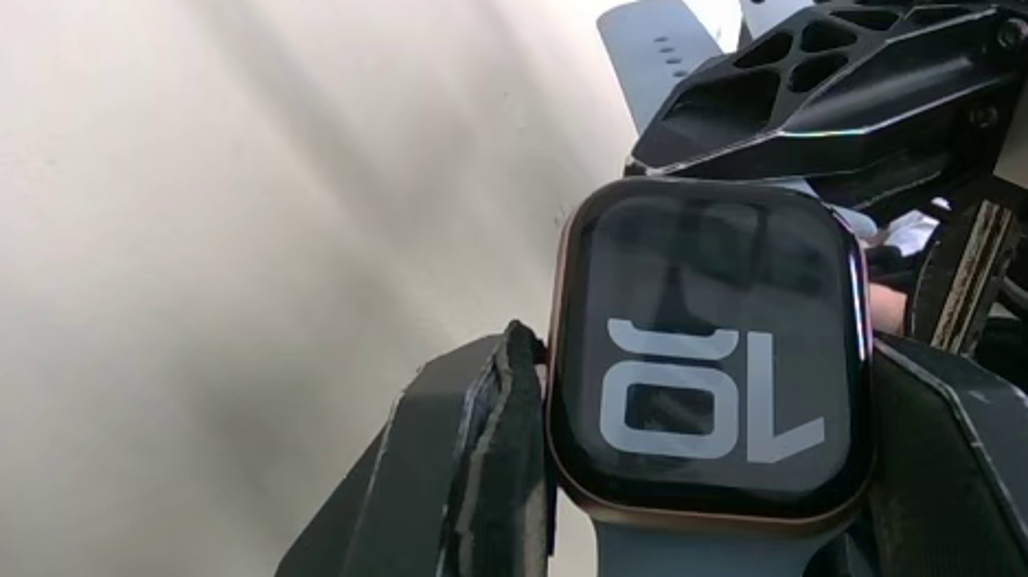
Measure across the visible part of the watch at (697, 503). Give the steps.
Physical size ≈ 2.8 cm
Edges: (577, 503), (858, 503)
Size in the image = 858 - 577 = 281 px
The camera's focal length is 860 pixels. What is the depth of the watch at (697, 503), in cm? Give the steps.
Distance from the camera = focal length · physical size / size in the image = 860 · 2.8 / 281 = 8.6 cm
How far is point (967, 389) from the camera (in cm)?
7.8
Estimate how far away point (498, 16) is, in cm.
24.3
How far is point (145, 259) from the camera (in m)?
0.12
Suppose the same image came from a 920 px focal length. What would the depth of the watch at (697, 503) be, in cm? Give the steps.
Distance from the camera = focal length · physical size / size in the image = 920 · 2.8 / 281 = 9.2 cm
